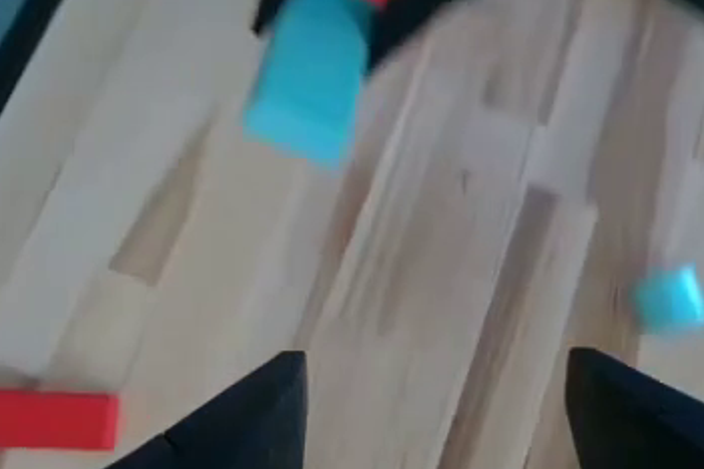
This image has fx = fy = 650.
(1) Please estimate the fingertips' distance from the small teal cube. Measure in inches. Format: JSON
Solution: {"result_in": 11.5}
